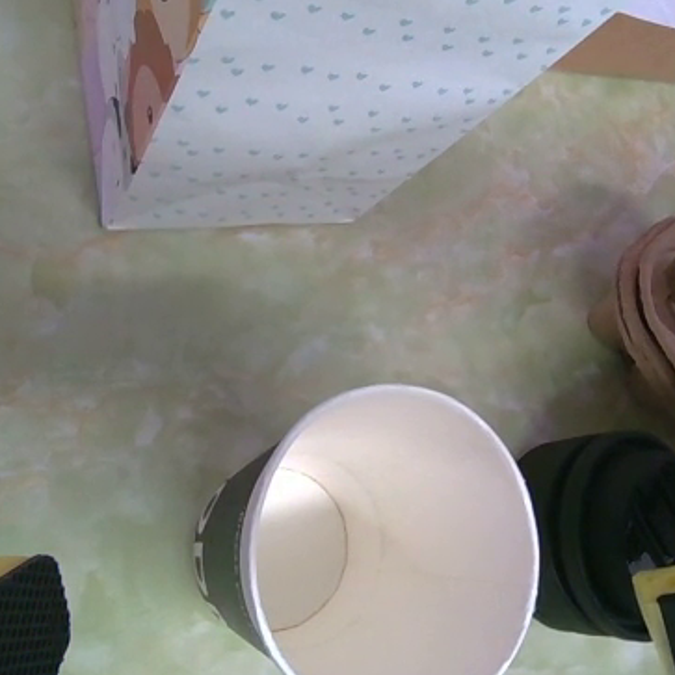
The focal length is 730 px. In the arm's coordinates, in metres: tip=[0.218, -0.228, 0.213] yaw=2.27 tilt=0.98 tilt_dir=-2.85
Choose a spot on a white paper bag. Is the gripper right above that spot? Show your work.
White paper bag: pixel (370, 28)
Spot straight below the gripper: (126, 571)
Error right in the picture ≈ 0.015 m
Error up in the picture ≈ 0.133 m
Picture right, in the arm's axes = (cos(yaw), sin(yaw)) = (cos(2.27), sin(2.27)) = (-0.644, 0.765)
Picture up, in the arm's axes = (-sin(yaw), cos(yaw)) = (-0.765, -0.644)
Move = error right · picture right + error up · picture up = 0.015 · (-0.644, 0.765) + 0.133 · (-0.765, -0.644) = (-0.111, -0.074) m
New position = tip + move = (0.218, -0.228) + (-0.111, -0.074) = (0.107, -0.302) m
Distance to move = √((-0.111)² + (-0.074)²) = 0.133 m
Lined up (within 0.02 m)? 0.133 ≥ 0.02, so no
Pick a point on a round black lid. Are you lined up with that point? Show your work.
Round black lid: pixel (620, 532)
Spot straight below the gripper: (126, 571)
Error right in the picture ≈ 0.176 m
Error up in the picture ≈ 0.019 m
Picture right, in the arm's axes = (cos(yaw), sin(yaw)) = (cos(2.27), sin(2.27)) = (-0.644, 0.765)
Picture up, in the arm's axes = (-sin(yaw), cos(yaw)) = (-0.765, -0.644)
Move = error right · picture right + error up · picture up = 0.176 · (-0.644, 0.765) + 0.019 · (-0.765, -0.644) = (-0.128, 0.122) m
New position = tip + move = (0.218, -0.228) + (-0.128, 0.122) = (0.090, -0.106) m
Distance to move = √((-0.128)² + 0.122²) = 0.177 m
Lined up (within 0.02 m)? 0.177 ≥ 0.02, so no
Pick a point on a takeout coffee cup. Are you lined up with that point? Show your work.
Takeout coffee cup: pixel (389, 575)
Spot straight below the gripper: (126, 571)
Error right in the picture ≈ 0.086 m
Error up in the picture ≈ 0.002 m
Picture right, in the arm's axes = (cos(yaw), sin(yaw)) = (cos(2.27), sin(2.27)) = (-0.644, 0.765)
Picture up, in the arm's axes = (-sin(yaw), cos(yaw)) = (-0.765, -0.644)
Move = error right · picture right + error up · picture up = 0.086 · (-0.644, 0.765) + 0.002 · (-0.765, -0.644) = (-0.057, 0.065) m
New position = tip + move = (0.218, -0.228) + (-0.057, 0.065) = (0.161, -0.163) m
Distance to move = √((-0.057)² + 0.065²) = 0.086 m
Lined up (within 0.02 m)? 0.086 ≥ 0.02, so no
